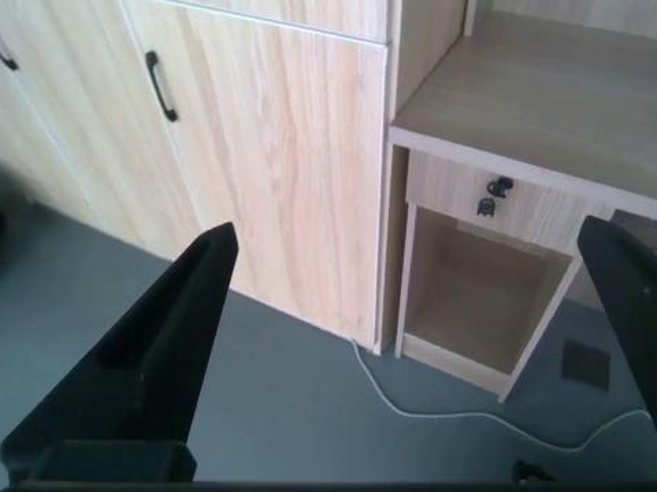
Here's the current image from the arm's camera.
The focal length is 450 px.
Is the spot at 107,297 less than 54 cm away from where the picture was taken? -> No.
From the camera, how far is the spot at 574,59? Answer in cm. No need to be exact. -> 73 cm, roughly.
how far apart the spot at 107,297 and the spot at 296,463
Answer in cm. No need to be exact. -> ~69 cm
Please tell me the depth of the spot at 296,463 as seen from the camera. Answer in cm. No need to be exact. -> Maybe 97 cm.
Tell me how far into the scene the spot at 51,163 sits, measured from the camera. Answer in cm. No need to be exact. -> That's 117 cm.
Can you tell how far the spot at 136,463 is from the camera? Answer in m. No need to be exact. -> I'd say 0.07 m.
